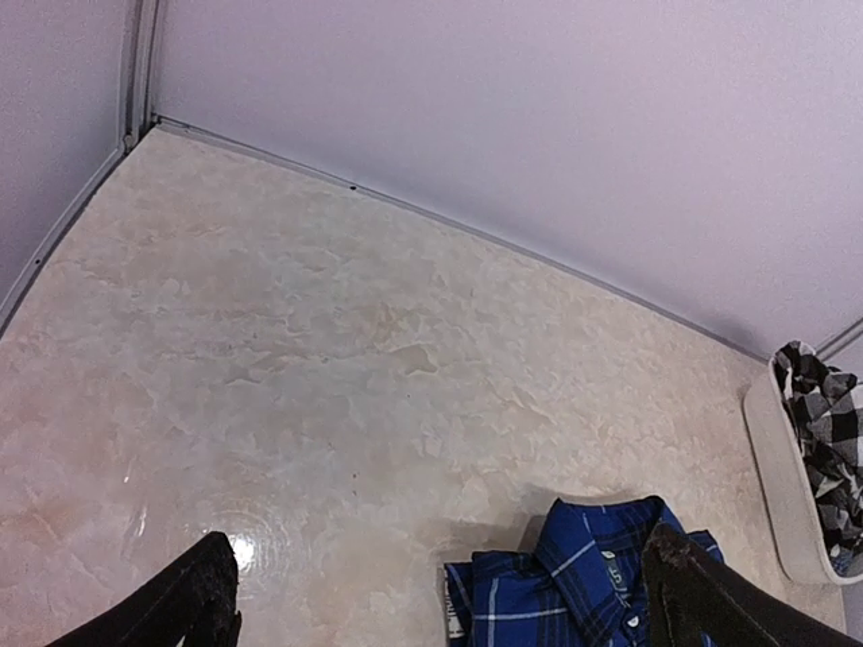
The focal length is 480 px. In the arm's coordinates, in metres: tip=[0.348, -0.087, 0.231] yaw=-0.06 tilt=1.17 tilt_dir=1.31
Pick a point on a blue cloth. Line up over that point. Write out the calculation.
Blue cloth: at (573, 592)
Where the gripper would land: (287, 607)
Error right in the picture ≈ 0.183 m
Error up in the picture ≈ 0.011 m
Picture right, in the arm's axes = (cos(yaw), sin(yaw)) = (cos(-0.06), sin(-0.06)) = (0.998, -0.060)
Picture up, in the arm's axes = (-sin(yaw), cos(yaw)) = (0.060, 0.998)
Move = error right × picture right + error up × picture up = 0.183 × (0.998, -0.060) + 0.011 × (0.060, 0.998) = (0.183, 0.000) m
Goal = tip + move = (0.348, -0.087) + (0.183, 0.000) = (0.531, -0.087) m
Length of the move = √(0.183² + 0.000²) = 0.183 m
Lined up to begin with (within 0.02 m)? 0.183 ≥ 0.02, so no
